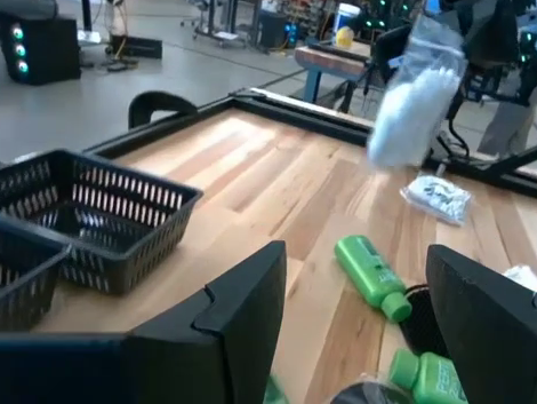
Which of the green bottle seen at 369,274 and the packet seen at 415,88 is closer to the fingertips of the robot arm?
(A) the green bottle
(B) the packet
(B) the packet
